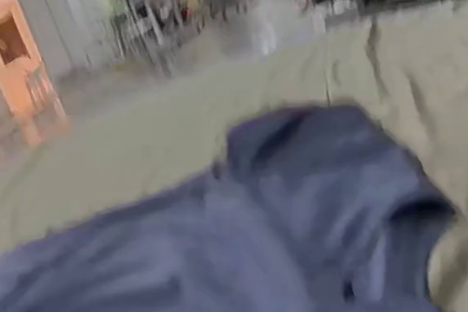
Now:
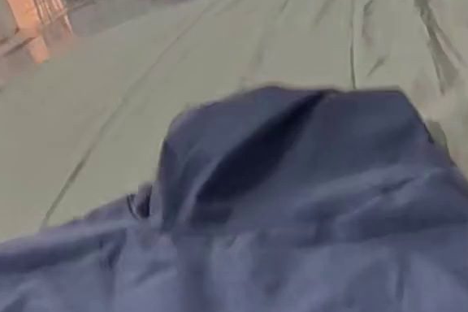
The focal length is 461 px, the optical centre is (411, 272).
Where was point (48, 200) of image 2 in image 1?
[139, 189]
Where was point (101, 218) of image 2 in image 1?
[185, 187]
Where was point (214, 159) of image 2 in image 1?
[259, 142]
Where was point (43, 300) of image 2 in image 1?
[155, 227]
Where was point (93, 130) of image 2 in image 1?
[158, 153]
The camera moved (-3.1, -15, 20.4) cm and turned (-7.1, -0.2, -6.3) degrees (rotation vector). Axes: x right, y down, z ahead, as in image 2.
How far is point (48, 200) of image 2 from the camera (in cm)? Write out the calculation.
Same point in image 1: (139, 189)
Lens distortion: too large to triangulate
Depth ≈ 30.6 cm
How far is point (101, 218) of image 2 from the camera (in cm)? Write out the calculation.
Same point in image 1: (185, 187)
Lens distortion: too large to triangulate
Depth ≈ 27.4 cm
